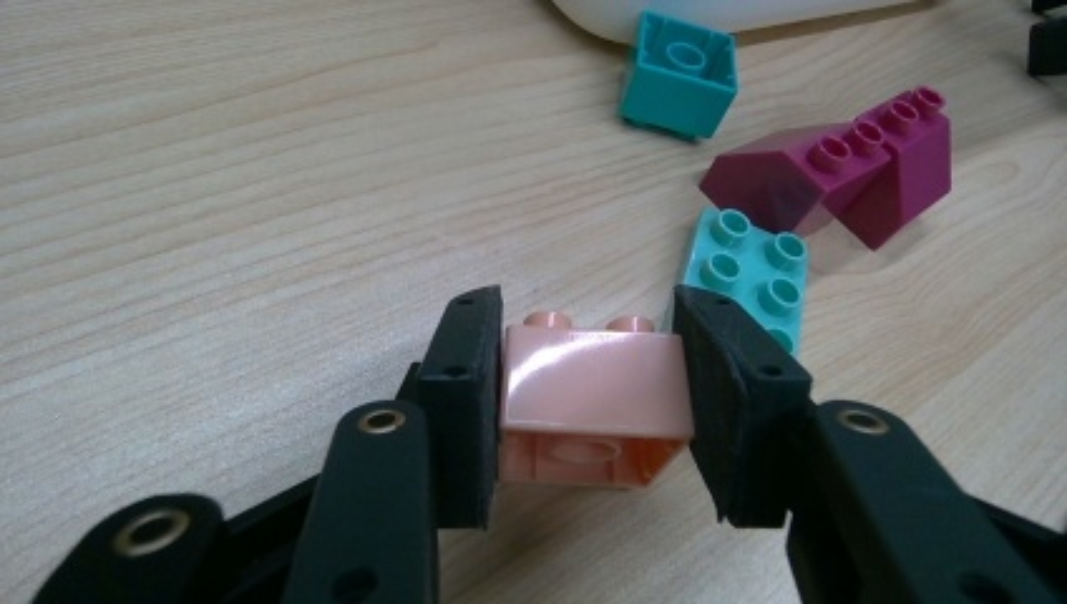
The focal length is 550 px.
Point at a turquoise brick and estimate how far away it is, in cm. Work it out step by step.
Pixel: (748, 268)
Edge pixels: (693, 230), (803, 300)
Span in pixels = √((803 − 693)² + (300 − 230)²) = 130 px
Physical span ≈ 3.3 cm
Distance from the camera = focal length × physical span ÷ span in pixels = 550 × 3.3 ÷ 130 = 14.0 cm
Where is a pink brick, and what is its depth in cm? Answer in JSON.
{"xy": [592, 393], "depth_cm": 8.8}
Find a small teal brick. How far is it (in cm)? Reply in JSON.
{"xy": [680, 86], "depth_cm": 16.3}
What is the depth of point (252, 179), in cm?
14.1
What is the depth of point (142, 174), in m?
0.135
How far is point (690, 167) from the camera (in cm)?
17.5
